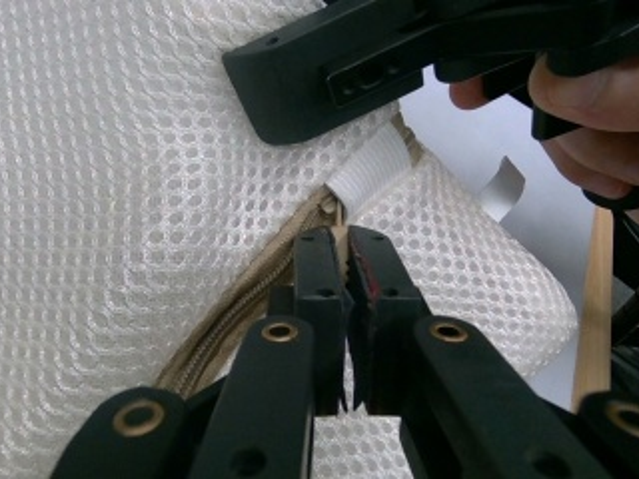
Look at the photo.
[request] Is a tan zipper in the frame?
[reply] Yep.
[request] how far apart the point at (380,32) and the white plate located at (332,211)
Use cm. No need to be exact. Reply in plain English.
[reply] I can't tell, because I don't see any white plate.
